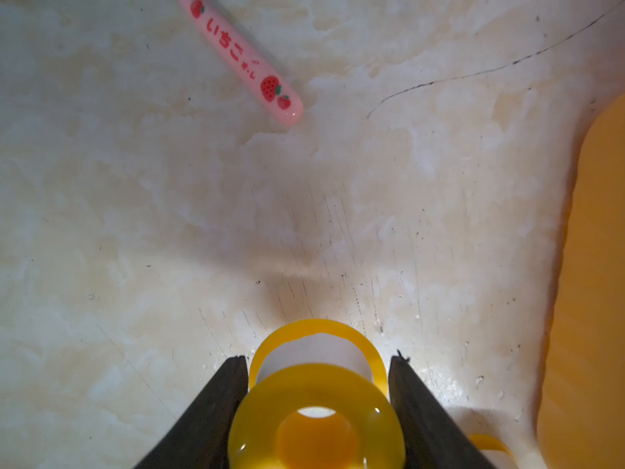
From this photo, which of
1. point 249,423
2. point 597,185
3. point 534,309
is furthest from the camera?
point 534,309

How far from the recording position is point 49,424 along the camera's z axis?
15.2 cm

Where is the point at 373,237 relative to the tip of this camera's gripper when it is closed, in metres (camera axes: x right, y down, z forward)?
(0.035, -0.046, 0.050)

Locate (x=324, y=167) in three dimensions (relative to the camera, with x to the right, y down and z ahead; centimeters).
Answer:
(0.7, -3.4, 14.2)

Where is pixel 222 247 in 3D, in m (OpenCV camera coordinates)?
(-0.050, 0.007, 0.144)

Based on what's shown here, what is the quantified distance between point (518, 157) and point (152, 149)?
20.0 centimetres

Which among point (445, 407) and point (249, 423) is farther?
point (445, 407)

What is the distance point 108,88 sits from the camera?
0.133 meters

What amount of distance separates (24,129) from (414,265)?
0.722ft

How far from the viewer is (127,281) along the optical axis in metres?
0.144

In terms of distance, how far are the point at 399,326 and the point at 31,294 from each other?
0.206 m

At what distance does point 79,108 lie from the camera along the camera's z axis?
0.133m

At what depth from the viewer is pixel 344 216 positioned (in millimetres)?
145

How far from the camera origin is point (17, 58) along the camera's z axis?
5.10 inches

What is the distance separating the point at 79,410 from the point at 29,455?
3.9 cm

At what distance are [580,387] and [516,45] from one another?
16.7 centimetres

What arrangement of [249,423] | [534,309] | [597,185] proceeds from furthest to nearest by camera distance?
[534,309], [597,185], [249,423]

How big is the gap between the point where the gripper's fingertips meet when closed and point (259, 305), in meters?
0.061

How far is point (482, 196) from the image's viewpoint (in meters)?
0.147

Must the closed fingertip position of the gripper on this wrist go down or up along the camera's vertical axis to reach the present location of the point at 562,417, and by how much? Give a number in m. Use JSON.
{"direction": "down", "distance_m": 0.042}

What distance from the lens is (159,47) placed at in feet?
0.431

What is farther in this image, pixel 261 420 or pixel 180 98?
pixel 180 98

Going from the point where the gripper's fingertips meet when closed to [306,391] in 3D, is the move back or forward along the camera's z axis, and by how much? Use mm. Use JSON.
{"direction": "back", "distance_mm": 22}

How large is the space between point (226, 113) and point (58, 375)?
6.59 inches

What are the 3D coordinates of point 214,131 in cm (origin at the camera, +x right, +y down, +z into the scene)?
(-5.2, -5.1, 13.7)

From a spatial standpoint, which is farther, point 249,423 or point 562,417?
point 562,417

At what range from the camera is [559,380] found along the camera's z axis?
0.144 meters
